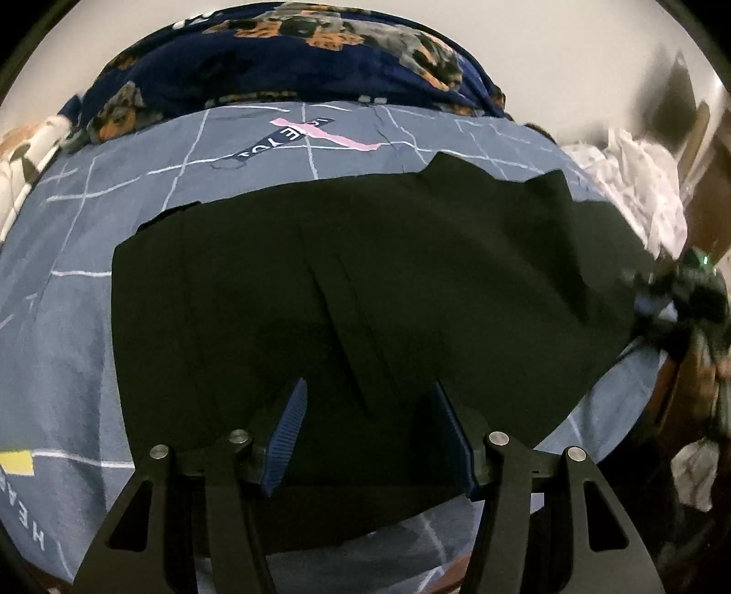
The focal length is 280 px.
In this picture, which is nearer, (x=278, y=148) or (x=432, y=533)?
(x=432, y=533)

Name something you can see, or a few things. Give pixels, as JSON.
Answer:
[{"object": "grey-blue bed sheet", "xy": [69, 320]}]

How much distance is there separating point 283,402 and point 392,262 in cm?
9.1

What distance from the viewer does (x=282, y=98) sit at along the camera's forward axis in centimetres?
28.7

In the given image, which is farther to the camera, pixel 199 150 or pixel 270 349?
pixel 199 150

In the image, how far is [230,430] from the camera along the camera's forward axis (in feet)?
0.317

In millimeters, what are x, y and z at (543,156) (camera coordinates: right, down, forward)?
(362, -312, 427)

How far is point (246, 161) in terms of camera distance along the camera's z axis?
0.684 feet

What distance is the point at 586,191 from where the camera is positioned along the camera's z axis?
0.409 metres

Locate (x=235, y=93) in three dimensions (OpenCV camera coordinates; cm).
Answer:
(-17.1, -28.1, 25.6)

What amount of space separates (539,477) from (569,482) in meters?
0.011

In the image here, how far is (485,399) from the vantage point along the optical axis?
4.87 inches

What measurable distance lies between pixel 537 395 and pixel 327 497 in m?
0.119

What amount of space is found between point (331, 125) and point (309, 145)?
2.35 inches

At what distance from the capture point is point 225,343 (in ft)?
0.370

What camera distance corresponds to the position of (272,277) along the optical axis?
13.0cm

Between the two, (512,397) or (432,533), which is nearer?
(432,533)

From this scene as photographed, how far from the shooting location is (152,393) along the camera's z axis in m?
0.096
